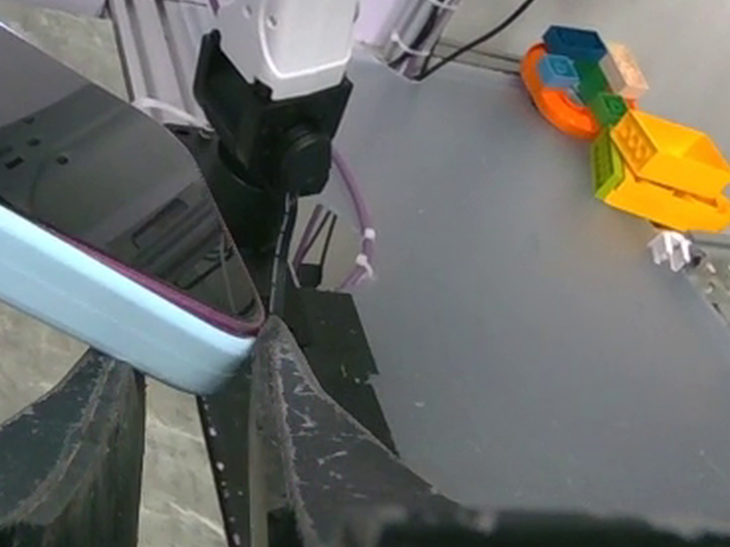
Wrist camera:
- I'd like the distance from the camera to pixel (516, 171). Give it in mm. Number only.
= 819
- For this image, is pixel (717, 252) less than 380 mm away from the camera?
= No.
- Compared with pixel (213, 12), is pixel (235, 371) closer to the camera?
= Yes.
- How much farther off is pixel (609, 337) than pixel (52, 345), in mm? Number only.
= 249
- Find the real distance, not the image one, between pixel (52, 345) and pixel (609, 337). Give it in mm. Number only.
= 436
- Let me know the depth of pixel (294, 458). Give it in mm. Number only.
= 86
